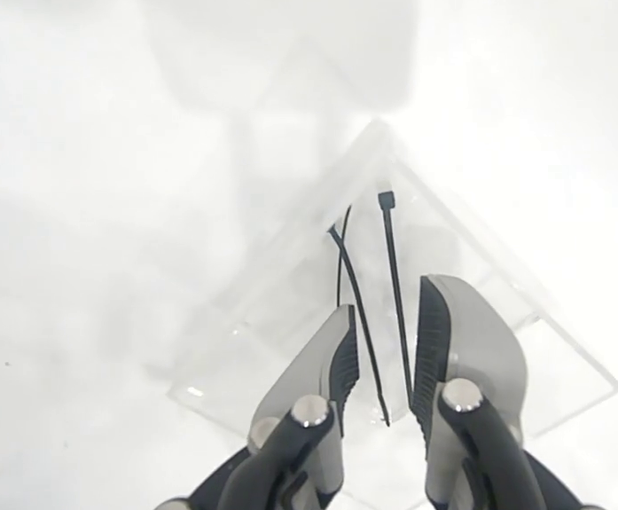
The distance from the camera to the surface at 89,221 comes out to 0.146m.
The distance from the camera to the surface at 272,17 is 0.113m.
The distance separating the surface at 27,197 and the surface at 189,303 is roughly 0.056m.
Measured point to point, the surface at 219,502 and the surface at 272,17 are 0.113m apart.
